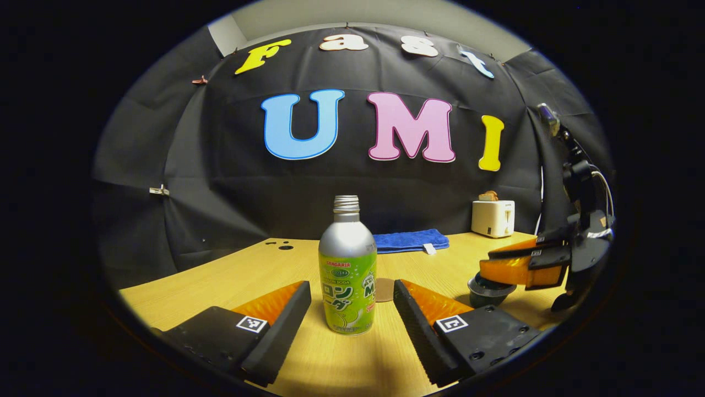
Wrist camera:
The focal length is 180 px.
### Is the lid at pixel 487,288 or is the tabletop at pixel 231,275 the farther one from the camera?
the tabletop

### how far between the lid at pixel 487,288 and the tabletop at pixel 231,275
(in inches)
about 18.2 inches

### Measure how far the spot at 340,76 and the spot at 296,74 are from each other. (in inches)
about 6.7 inches

### How much is the distance from the spot at 348,185 to the spot at 442,162, in inches?
about 14.0 inches

